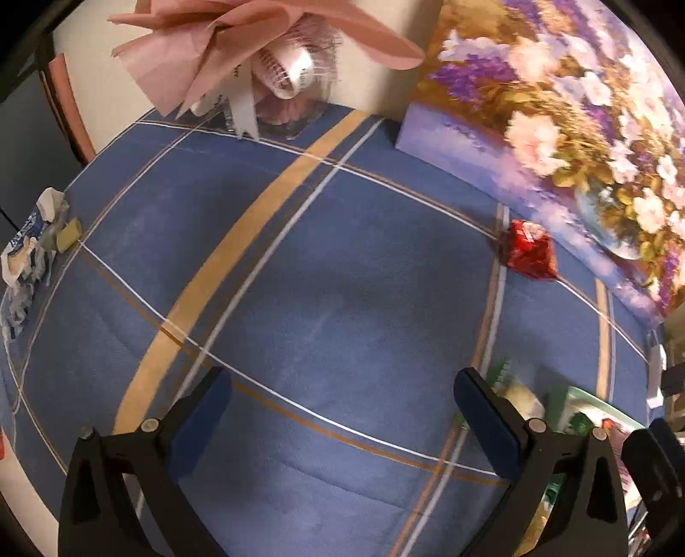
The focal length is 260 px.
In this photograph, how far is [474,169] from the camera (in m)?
0.266

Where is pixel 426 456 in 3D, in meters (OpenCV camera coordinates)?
(0.062, 0.118, 0.158)

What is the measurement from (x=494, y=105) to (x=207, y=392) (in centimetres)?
34.4

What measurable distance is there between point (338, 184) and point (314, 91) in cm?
15.6

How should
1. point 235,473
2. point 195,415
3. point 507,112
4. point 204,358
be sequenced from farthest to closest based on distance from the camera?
point 507,112 > point 204,358 > point 235,473 > point 195,415

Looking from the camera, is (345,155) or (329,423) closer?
(329,423)

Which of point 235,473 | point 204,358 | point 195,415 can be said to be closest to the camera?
point 195,415

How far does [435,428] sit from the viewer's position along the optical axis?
16.7 cm

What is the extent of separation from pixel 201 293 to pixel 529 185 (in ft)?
1.219

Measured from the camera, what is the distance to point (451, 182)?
0.919 feet

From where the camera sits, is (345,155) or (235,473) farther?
(345,155)

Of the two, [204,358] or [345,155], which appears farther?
[345,155]

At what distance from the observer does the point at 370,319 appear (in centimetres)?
19.8

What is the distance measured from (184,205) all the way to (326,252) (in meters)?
0.161

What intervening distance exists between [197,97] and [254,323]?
0.210 m

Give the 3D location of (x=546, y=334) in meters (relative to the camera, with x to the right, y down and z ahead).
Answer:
(0.211, 0.042, 0.208)

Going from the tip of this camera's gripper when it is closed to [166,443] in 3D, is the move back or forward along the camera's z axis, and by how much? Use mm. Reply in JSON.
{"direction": "back", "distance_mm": 77}

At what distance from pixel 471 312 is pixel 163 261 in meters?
0.279

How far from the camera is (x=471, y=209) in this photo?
10.38 inches

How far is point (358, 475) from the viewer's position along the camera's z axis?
0.490 feet

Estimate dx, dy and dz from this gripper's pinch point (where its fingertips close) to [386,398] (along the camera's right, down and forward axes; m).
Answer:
(0.032, 0.039, 0.044)

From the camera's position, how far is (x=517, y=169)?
236 mm

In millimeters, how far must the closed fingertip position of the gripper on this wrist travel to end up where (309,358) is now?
56

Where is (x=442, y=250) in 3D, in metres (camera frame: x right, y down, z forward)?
(0.096, -0.041, 0.233)

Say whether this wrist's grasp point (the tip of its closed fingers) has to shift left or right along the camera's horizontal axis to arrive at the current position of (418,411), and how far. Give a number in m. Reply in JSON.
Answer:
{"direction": "right", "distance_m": 0.056}

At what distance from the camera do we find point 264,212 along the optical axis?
23.1 cm

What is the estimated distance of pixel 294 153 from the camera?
0.271 meters
